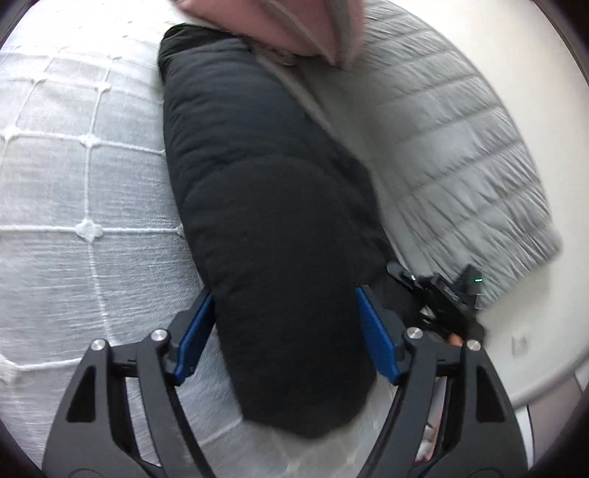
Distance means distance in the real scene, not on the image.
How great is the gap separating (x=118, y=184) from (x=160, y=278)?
0.215 ft

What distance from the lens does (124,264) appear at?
0.098 m

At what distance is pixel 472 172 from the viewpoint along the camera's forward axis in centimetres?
49.9

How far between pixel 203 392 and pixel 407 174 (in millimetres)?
688

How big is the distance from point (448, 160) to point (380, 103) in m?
0.290

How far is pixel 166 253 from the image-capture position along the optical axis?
0.405 ft

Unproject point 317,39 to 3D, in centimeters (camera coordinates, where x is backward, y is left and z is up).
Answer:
(-49.7, -9.6, 59.2)

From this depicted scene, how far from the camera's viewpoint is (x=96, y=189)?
0.097m

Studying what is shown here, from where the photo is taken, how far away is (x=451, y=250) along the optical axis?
1.742 ft

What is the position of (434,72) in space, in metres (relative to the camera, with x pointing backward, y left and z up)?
(-0.531, -0.538, 0.582)

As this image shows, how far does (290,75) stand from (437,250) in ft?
2.329

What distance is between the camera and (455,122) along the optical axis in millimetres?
516

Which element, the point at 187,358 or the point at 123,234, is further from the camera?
the point at 123,234

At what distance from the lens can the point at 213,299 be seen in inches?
4.08

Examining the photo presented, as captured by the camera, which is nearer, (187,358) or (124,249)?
(187,358)

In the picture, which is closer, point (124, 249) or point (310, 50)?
point (124, 249)

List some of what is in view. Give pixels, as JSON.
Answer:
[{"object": "bed", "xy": [74, 205]}, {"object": "black padded coat", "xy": [265, 205]}]

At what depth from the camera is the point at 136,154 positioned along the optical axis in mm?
128
